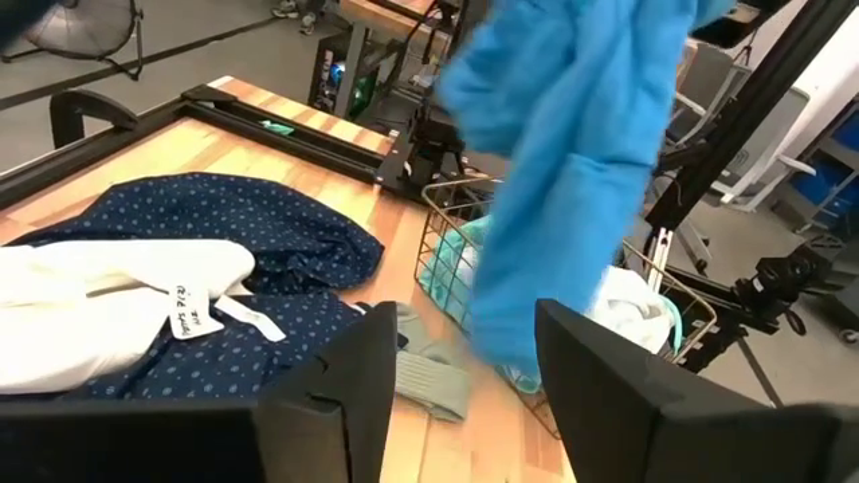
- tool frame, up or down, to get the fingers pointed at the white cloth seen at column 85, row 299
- For pointing at the white cloth seen at column 85, row 299, the required vertical shift in the tool frame is down.
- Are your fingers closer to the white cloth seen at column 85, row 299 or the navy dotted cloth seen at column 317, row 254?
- The white cloth is closer.
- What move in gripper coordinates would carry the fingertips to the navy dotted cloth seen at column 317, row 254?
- Move the gripper 0.142 m to the left, 0.123 m down and 0.365 m forward.
